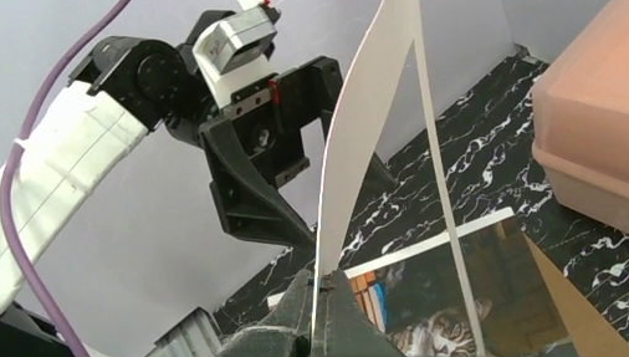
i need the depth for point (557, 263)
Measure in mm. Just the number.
664
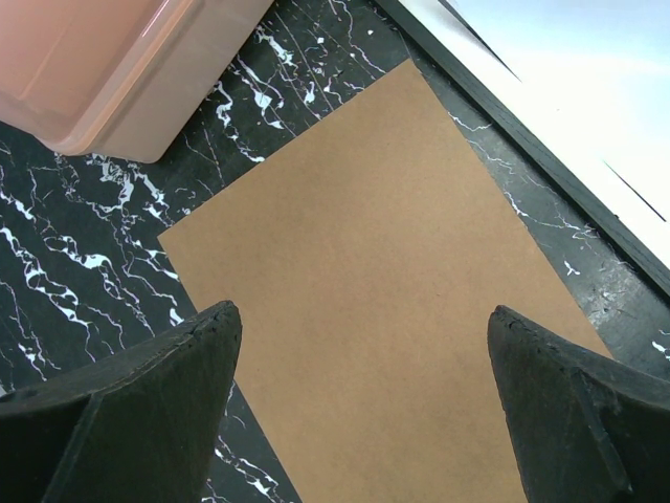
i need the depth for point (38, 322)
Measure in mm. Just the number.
507
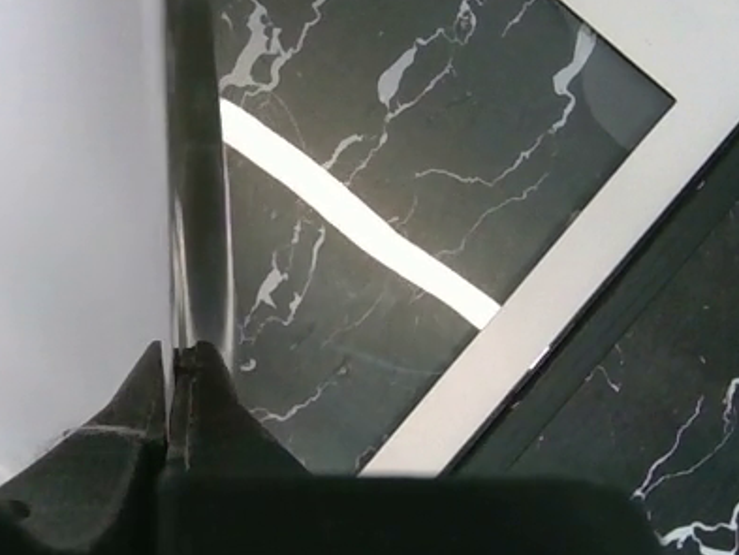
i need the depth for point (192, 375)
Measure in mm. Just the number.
119
